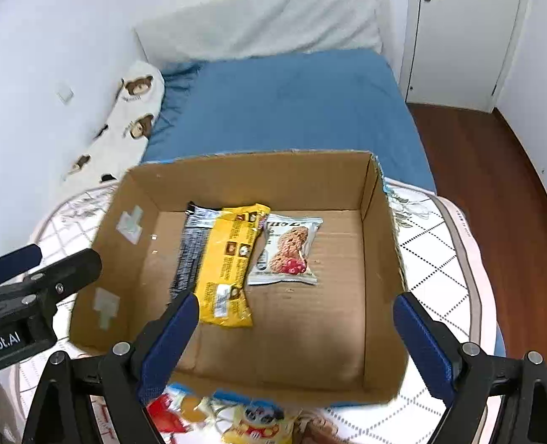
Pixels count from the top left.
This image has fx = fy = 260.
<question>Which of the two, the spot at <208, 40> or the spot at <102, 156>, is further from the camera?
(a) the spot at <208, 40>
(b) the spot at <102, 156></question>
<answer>a</answer>
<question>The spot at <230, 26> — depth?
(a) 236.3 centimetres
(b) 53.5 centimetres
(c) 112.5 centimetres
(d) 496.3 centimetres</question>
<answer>c</answer>
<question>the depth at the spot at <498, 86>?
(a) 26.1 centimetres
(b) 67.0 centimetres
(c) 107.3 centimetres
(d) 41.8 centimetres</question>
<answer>c</answer>
